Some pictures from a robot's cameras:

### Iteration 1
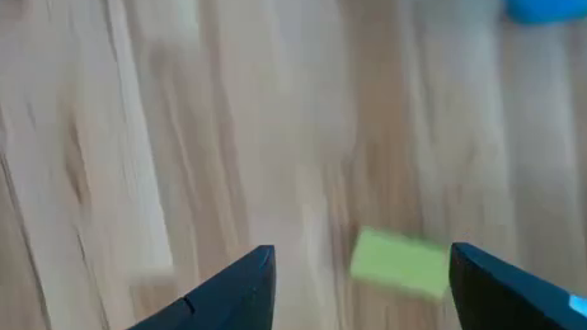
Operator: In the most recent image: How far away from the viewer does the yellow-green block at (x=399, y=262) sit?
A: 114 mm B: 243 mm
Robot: B

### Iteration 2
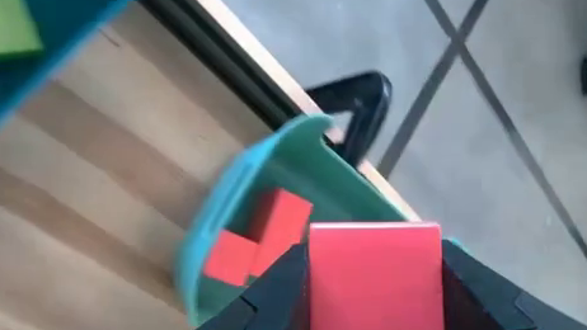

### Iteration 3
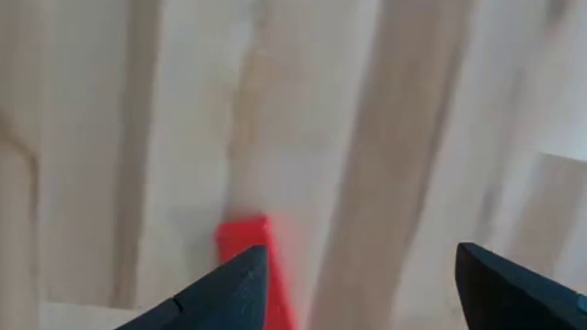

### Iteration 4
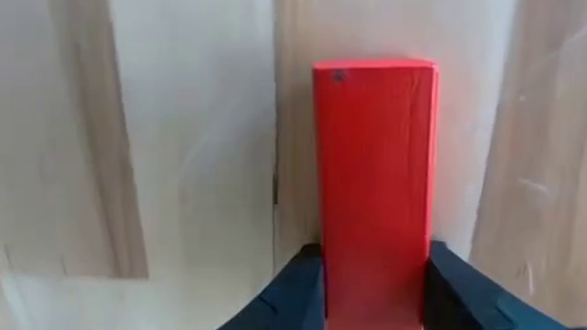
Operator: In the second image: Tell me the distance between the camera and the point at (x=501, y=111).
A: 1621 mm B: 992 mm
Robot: A
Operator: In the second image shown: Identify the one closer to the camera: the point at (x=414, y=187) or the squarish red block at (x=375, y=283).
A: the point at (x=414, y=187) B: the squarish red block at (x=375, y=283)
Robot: B
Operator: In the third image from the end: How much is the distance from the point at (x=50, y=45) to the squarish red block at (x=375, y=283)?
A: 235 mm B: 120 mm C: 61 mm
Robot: A
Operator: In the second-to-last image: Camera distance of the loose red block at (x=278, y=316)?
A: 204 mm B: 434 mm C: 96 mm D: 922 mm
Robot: A
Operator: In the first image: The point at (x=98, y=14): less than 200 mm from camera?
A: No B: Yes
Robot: A
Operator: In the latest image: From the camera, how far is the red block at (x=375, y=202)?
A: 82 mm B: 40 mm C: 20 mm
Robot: A
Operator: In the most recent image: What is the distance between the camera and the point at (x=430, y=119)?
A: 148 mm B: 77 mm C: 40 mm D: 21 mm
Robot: B
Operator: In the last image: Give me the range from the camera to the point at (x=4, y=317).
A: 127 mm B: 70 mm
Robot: A
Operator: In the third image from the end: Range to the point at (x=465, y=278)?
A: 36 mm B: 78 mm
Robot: B
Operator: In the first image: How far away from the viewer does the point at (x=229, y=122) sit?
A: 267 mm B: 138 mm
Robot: A
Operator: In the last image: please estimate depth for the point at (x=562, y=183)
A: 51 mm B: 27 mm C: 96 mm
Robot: C
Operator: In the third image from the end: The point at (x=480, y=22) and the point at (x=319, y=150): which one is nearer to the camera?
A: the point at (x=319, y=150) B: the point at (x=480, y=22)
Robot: A
